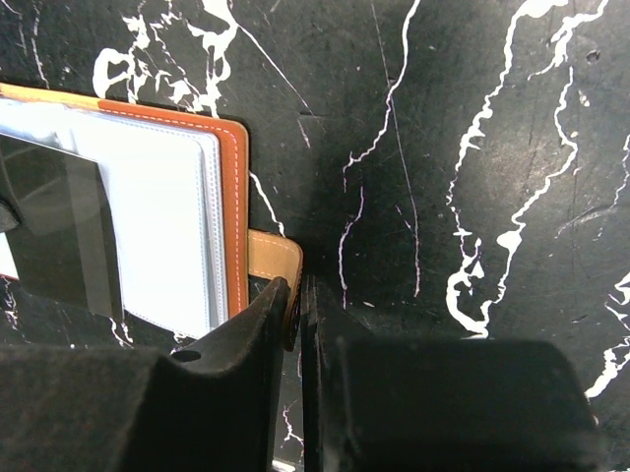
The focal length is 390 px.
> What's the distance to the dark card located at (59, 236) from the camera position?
approx. 169 millimeters
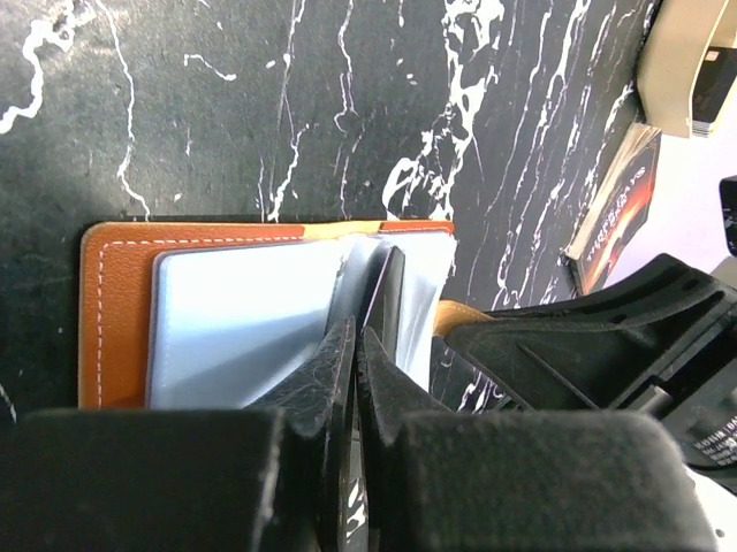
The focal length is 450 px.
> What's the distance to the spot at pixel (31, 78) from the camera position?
approx. 76 millimeters
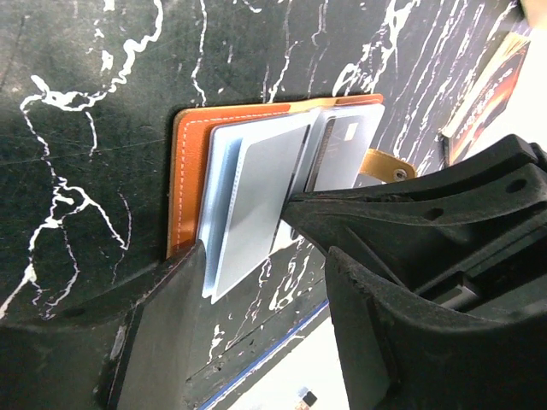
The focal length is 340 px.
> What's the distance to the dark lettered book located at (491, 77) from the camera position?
approx. 413 millimeters
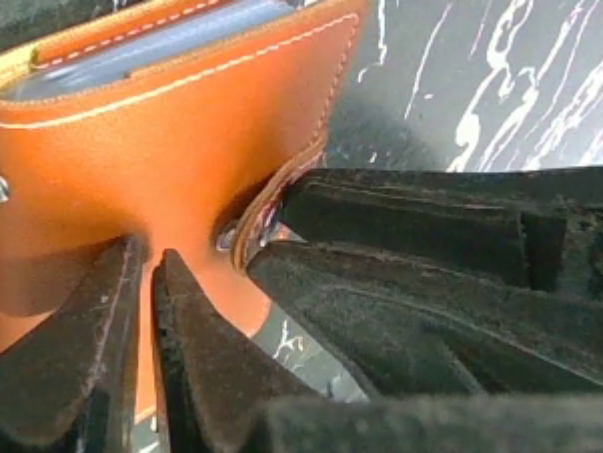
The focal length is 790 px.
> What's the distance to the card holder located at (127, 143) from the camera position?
approx. 122 millimeters
